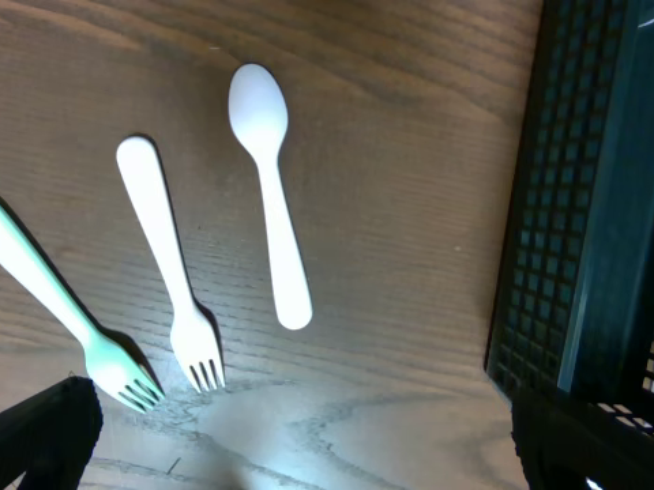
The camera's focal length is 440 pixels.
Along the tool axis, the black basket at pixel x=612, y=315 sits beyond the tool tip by eighteen centimetres.
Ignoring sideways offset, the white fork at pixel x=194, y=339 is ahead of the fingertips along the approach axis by fifteen centimetres.
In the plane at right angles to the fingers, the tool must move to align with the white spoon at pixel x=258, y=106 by two centimetres left and three centimetres up.
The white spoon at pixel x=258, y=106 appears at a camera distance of twenty-six centimetres.
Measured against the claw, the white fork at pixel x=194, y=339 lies left.
